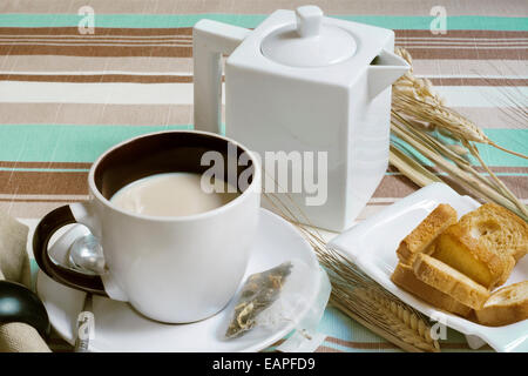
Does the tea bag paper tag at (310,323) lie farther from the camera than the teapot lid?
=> nope
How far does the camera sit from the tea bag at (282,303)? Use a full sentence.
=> The image puts the tea bag at (282,303) at a depth of 58.0 cm.
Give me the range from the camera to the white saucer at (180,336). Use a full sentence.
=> The white saucer at (180,336) lies at roughly 58.2 cm from the camera.
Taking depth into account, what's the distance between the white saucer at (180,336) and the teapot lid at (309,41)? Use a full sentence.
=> The straight-line distance between the white saucer at (180,336) and the teapot lid at (309,41) is 20.6 cm.
